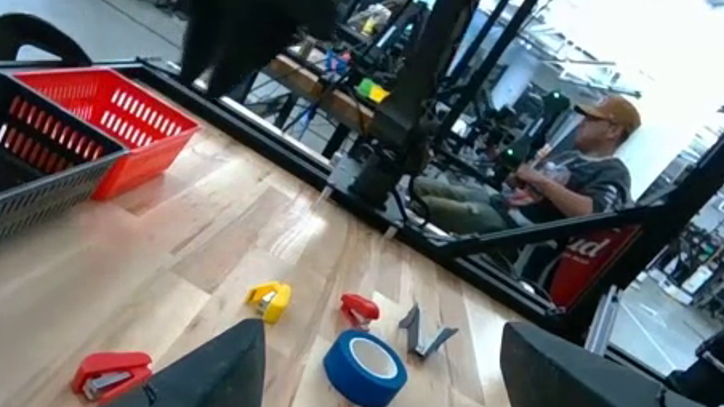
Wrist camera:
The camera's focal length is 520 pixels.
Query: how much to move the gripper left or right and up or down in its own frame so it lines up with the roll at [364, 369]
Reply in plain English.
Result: The sideways and vertical offset from the gripper's axis to the roll at [364, 369] is 0.8 cm right and 15.1 cm down.
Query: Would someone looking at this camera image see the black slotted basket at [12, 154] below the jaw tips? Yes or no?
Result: No.
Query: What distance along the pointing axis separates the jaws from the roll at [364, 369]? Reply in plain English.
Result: Counting only the direction the gripper points, the roll at [364, 369] is ahead of the jaw tips by 24.2 cm.
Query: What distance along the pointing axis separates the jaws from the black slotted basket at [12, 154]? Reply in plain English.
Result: Counting only the direction the gripper points, the black slotted basket at [12, 154] is ahead of the jaw tips by 29.6 cm.
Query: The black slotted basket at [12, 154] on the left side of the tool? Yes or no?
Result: yes
